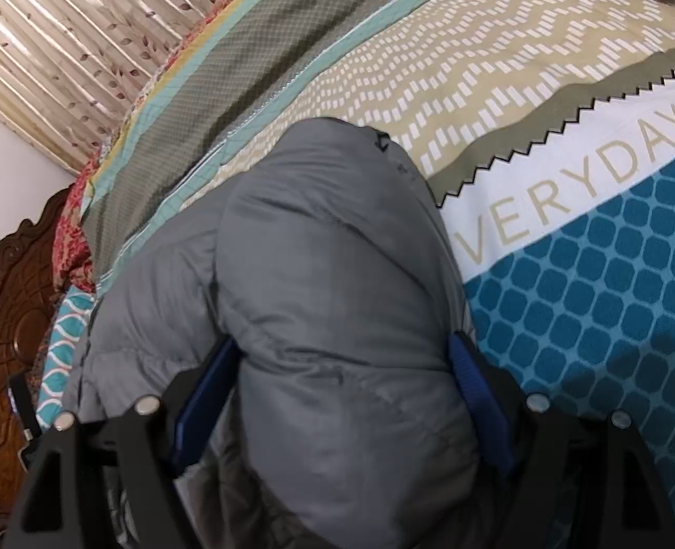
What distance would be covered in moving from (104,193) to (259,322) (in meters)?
0.94

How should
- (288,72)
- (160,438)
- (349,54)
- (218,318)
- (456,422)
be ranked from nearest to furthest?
(160,438) < (456,422) < (218,318) < (349,54) < (288,72)

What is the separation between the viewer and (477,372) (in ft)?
0.29

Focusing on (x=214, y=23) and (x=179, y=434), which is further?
(x=214, y=23)

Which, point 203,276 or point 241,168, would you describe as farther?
point 241,168

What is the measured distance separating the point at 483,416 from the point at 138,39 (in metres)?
1.57

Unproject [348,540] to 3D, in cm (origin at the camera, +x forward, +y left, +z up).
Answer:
(7.4, -0.3, -8.2)

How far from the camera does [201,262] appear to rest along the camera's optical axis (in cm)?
13.8

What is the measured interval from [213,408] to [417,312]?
76mm

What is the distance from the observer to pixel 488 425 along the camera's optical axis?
78 millimetres

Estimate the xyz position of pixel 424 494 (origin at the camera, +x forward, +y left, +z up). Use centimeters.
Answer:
(7.8, -2.6, -6.6)

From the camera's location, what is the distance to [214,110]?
1.740 ft

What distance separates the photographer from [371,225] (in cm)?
12.4

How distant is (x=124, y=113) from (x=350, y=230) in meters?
1.60

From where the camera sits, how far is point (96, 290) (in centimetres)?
75.0

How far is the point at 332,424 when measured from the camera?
0.09 metres

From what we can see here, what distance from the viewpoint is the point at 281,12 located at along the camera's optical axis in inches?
16.94

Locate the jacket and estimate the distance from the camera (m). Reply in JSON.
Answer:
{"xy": [337, 270], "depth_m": 0.111}
